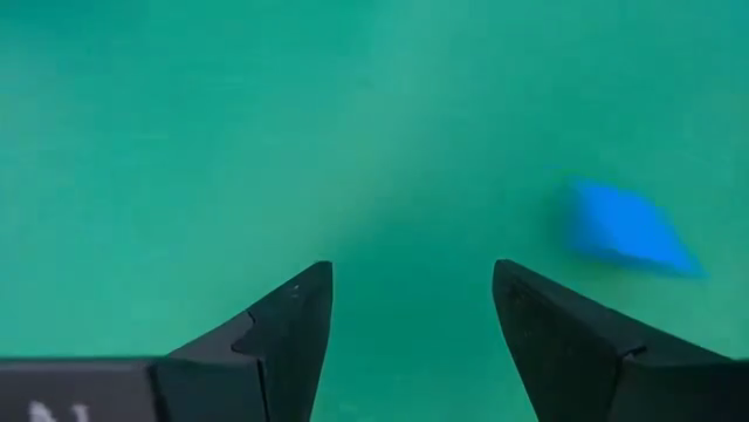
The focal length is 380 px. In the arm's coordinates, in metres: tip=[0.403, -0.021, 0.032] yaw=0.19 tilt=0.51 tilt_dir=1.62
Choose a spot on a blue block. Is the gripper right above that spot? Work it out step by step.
Blue block: at (623, 232)
Spot straight below the gripper: (399, 280)
Gap right in the image ~ 0.070 m
Gap up in the image ~ 0.015 m
Image right, in the arm's axes = (cos(yaw), sin(yaw)) = (cos(0.19), sin(0.19)) = (0.982, 0.189)
Image up, in the arm's axes = (-sin(yaw), cos(yaw)) = (-0.189, 0.982)
Move = gap right * image right + gap up * image up = 0.070 * (0.982, 0.189) + 0.015 * (-0.189, 0.982) = (0.066, 0.028) m
New position = tip + move = (0.403, -0.021) + (0.066, 0.028) = (0.469, 0.007) m
Length of the move = sqrt(0.066**2 + 0.028**2) = 0.072 m
Lined up (within 0.02 m)? 0.072 >= 0.02, so no
